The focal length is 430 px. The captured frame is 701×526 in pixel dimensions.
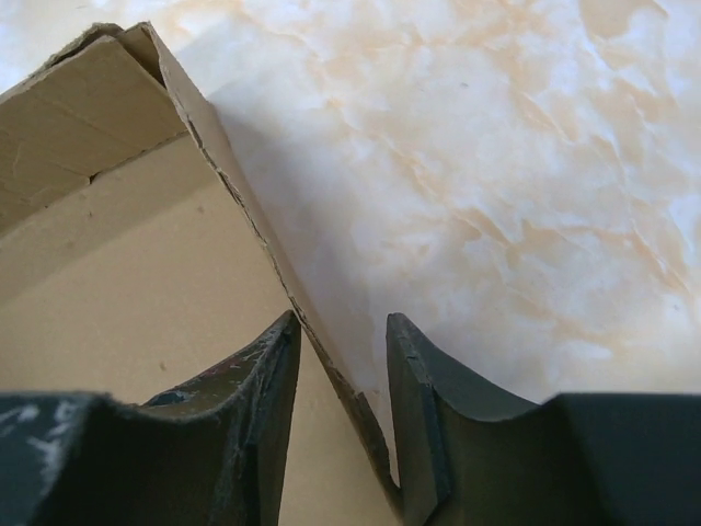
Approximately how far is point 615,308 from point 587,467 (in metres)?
0.16

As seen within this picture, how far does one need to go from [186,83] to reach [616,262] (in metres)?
0.17

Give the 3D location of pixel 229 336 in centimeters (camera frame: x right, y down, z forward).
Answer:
(-5.1, 3.0, 18.1)

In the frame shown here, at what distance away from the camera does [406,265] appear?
0.573 ft

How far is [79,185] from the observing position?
187mm

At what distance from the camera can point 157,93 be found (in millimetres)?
150

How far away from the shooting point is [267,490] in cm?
8.5

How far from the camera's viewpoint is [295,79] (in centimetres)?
18.1

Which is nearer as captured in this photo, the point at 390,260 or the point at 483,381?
the point at 483,381

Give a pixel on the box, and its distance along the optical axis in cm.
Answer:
(133, 285), 18.7 cm

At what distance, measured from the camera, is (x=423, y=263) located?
17.4 cm

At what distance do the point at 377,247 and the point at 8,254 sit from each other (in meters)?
0.17

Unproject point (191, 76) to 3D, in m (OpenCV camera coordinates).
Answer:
(-0.070, -0.083, 0.186)

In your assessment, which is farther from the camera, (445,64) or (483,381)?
(445,64)

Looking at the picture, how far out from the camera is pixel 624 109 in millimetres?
167

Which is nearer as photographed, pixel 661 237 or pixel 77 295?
pixel 661 237

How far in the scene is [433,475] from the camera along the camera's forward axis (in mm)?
67

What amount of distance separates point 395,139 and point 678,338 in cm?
13.4
